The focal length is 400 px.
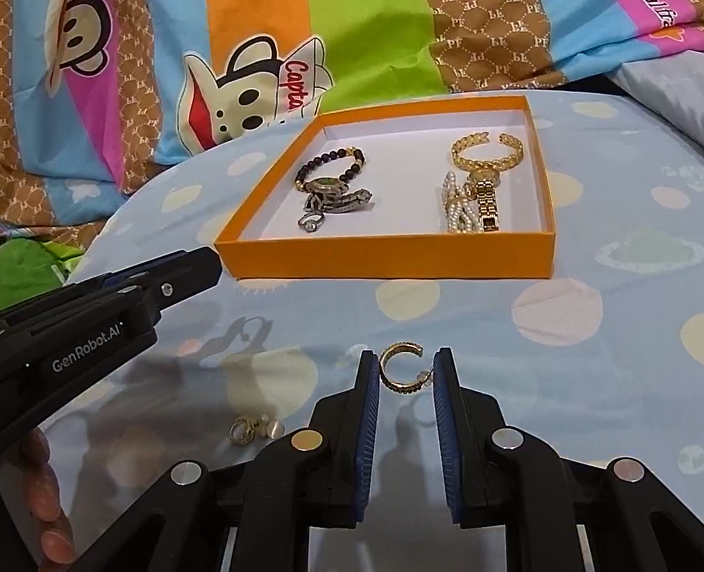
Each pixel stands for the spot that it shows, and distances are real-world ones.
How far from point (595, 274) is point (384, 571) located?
17.8 centimetres

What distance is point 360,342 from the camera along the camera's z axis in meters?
0.199

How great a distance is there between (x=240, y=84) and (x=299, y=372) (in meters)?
0.395

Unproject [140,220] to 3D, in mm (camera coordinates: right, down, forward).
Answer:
(-240, -69, 397)

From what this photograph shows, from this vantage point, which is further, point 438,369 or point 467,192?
point 467,192

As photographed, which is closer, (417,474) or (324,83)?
(417,474)

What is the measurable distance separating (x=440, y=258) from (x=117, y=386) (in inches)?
8.80

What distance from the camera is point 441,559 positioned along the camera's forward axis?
0.387 feet

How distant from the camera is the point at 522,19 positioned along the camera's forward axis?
0.364 meters

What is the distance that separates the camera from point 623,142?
0.266 meters

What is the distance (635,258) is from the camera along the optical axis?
18.2 cm

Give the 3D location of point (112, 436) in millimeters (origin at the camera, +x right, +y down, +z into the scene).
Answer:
(-150, 92, 200)

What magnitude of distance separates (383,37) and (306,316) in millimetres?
365

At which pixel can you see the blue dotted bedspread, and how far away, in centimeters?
[629,349], 14.9 centimeters

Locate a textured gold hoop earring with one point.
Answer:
(402, 366)

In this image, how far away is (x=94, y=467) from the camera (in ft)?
0.608

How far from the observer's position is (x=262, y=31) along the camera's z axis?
1.355ft

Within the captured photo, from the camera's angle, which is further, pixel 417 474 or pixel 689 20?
pixel 689 20

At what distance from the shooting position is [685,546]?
39 mm
